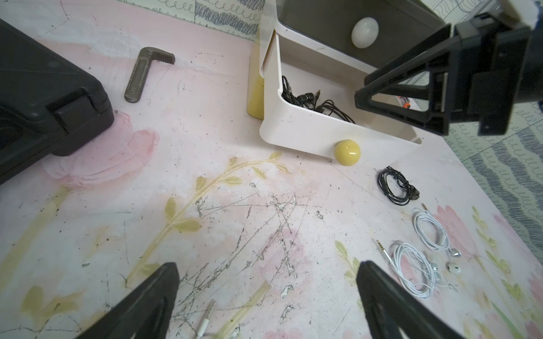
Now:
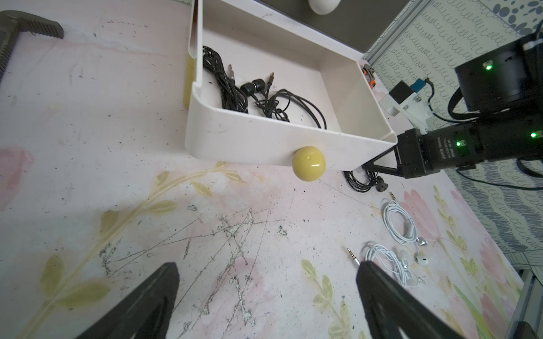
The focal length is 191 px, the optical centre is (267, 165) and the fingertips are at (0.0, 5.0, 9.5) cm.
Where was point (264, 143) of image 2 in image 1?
[315, 134]
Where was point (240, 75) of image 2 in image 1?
[295, 90]
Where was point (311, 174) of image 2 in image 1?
[348, 160]
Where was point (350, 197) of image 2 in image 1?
[381, 200]
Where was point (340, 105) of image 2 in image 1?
[373, 118]
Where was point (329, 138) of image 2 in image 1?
[364, 133]
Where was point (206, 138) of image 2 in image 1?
[279, 126]
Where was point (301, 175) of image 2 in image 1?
[340, 160]
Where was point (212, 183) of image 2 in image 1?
[267, 170]
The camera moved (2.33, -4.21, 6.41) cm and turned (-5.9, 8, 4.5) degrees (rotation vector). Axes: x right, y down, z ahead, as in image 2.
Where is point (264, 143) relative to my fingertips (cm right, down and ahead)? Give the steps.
Match in image 1: (315, 134)
Lens distortion: small
With the camera's turn undone = (315, 134) rotated by (5.9, -8, -4.5) degrees = (285, 112)
Shift in y = 112 - 143 = -31 px
Pixels from centre = 112 - 165 = -53 px
Depth = (focal length * move down - pixels from centre * move ahead) / shift = (191 * (-4.21) - (-53) * 6.41) / (-31) = (-804.11 - (-339.73)) / (-31) = -464.38 / (-31) = 15.0 cm
Right of the camera = (x - centre x) * depth / focal length = (264 - 267) * 15.0 / 191 = -0.2 cm
Down from the camera = (y - centre y) * depth / focal length = (143 - 165) * 15.0 / 191 = -1.7 cm
Offset = (right, down, depth) - fingertips = (-0.2, -1.7, 15.0) - (0.0, 5.0, 9.5) = (-0.2, -6.7, 5.5) cm
Between the fingers? no
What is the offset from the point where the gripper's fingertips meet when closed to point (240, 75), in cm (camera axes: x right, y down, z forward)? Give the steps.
Match in image 1: (295, 90)
Lens distortion: small
With the camera's turn undone = (295, 90) rotated by (5.9, -8, -4.5) degrees = (262, 66)
Shift in x = 262 - 240 = 22 px
Pixels from centre = 262 - 267 = -5 px
Depth = (focal length * move right - pixels from centre * move ahead) / shift = (191 * 2.33 - (-5) * 6.41) / 22 = (445.03 - (-32.05)) / 22 = 477.08 / 22 = 21.7 cm
Right of the camera: about -3.1 cm
Down from the camera: about -9.6 cm
Offset = (right, down, depth) - fingertips = (-3.1, -9.6, 21.7) - (0.0, 5.0, 9.5) = (-3.1, -14.6, 12.2) cm
Between the fingers? no
